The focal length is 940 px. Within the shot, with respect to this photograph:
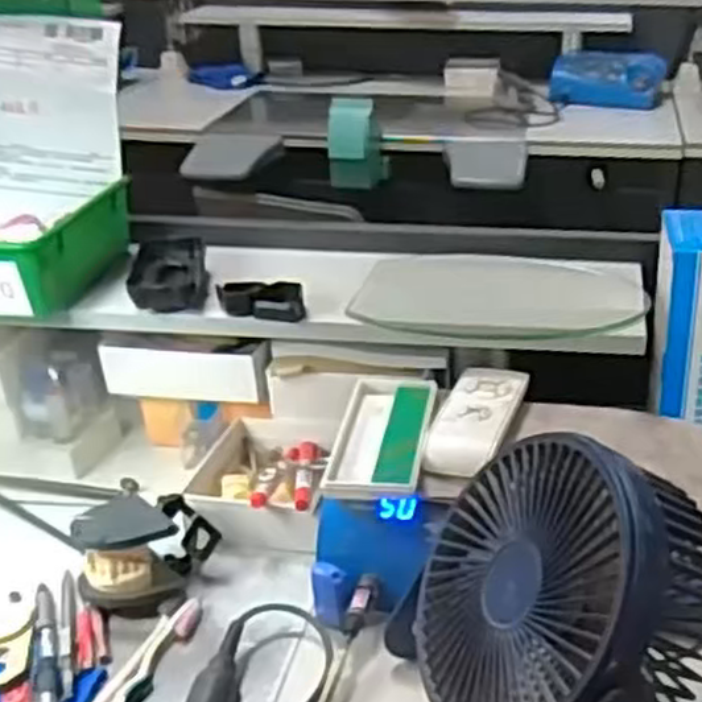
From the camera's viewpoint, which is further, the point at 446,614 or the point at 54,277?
the point at 54,277

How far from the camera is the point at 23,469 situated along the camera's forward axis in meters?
0.810

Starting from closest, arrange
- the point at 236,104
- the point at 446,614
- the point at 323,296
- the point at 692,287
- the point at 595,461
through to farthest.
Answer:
the point at 595,461 < the point at 446,614 < the point at 692,287 < the point at 323,296 < the point at 236,104

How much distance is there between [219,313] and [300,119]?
154.6 centimetres

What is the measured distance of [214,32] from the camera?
89.10 inches

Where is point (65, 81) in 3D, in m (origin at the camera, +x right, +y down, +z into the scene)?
(-0.226, -0.213, 0.851)

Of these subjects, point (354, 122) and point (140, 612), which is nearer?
point (140, 612)

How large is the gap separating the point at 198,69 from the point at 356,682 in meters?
1.931

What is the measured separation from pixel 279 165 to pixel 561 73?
622 mm

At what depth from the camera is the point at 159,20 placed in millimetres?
2288

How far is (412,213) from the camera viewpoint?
180.8cm

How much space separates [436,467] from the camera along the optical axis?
620mm

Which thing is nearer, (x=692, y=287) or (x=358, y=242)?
(x=692, y=287)

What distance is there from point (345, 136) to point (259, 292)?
3.422ft

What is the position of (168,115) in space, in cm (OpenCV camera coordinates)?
(-40.6, -52.6, 236.2)

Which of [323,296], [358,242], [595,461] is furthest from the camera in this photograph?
[358,242]

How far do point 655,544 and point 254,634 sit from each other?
308mm

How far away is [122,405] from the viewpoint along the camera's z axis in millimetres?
862

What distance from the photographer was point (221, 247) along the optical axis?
0.830m

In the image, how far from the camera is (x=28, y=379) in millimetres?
851

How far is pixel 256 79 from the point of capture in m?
2.220

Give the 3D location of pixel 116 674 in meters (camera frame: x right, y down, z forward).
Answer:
(-0.142, 0.198, 0.578)

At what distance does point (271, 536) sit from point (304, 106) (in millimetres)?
1658
